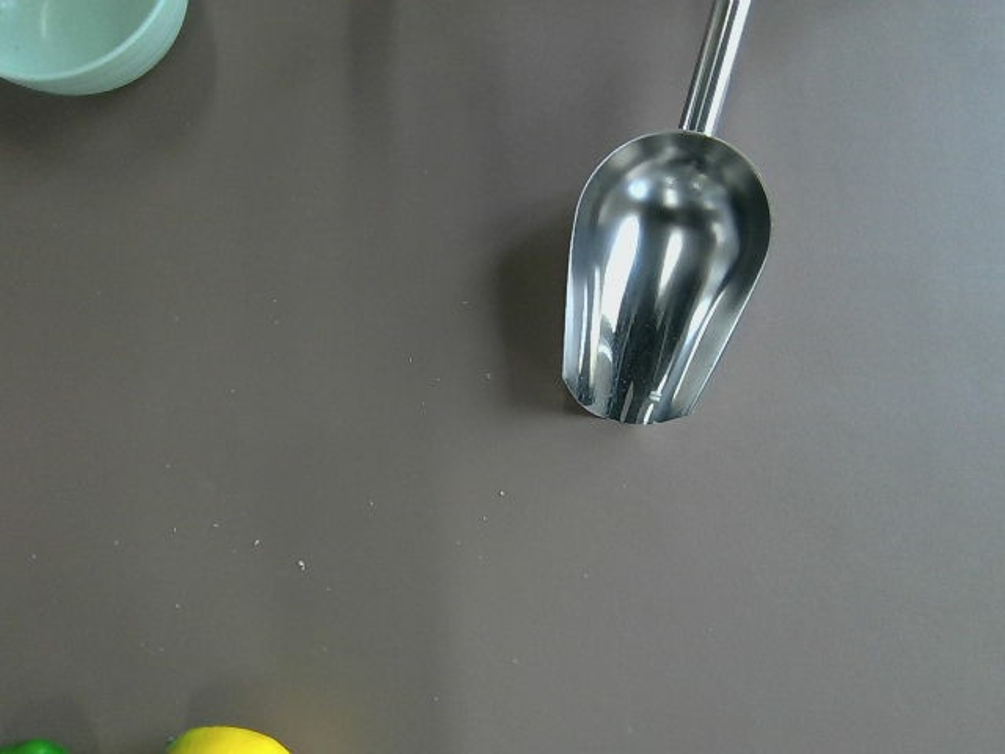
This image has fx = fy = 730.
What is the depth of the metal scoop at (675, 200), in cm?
36.1
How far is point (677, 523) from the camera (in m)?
0.381
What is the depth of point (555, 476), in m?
0.386
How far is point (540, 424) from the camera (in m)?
0.389
